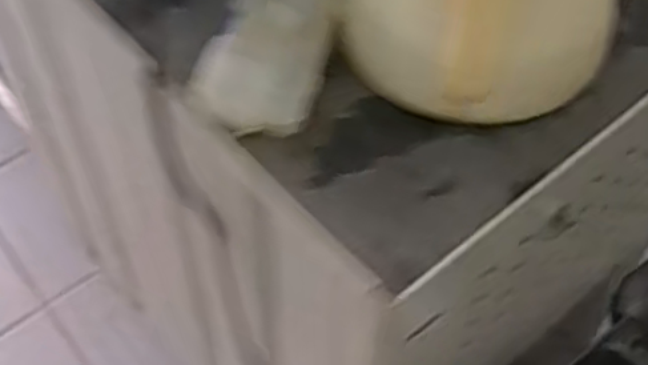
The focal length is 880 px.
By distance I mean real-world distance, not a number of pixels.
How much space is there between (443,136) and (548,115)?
6.8 centimetres

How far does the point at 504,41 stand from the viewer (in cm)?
48.6

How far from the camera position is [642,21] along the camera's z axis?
24.83 inches

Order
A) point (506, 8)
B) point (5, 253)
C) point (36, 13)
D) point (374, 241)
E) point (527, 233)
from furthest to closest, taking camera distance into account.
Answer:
point (5, 253), point (36, 13), point (527, 233), point (374, 241), point (506, 8)

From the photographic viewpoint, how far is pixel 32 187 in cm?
158.2

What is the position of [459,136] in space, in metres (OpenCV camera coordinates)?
(0.088, -0.030, 0.573)

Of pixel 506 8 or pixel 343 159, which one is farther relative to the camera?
pixel 343 159

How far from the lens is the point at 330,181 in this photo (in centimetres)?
55.8

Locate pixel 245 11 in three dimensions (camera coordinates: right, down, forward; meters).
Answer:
(-0.054, -0.118, 0.602)

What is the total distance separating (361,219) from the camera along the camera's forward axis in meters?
0.547

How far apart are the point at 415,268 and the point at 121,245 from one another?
723 mm

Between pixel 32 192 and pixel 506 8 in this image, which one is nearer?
pixel 506 8

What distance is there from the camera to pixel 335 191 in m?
0.556

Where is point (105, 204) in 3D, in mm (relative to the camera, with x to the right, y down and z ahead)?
(-281, 28, 1130)

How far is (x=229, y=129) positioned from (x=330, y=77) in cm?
9.4

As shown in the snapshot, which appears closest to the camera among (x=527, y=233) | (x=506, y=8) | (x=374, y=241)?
(x=506, y=8)

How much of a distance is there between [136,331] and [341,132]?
0.877 metres

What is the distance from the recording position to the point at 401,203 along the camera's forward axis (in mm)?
553

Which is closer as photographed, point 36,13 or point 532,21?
point 532,21

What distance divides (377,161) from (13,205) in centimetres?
117.1

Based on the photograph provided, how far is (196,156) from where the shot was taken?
2.075 ft

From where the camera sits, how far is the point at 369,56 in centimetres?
57.3

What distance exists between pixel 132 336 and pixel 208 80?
869mm
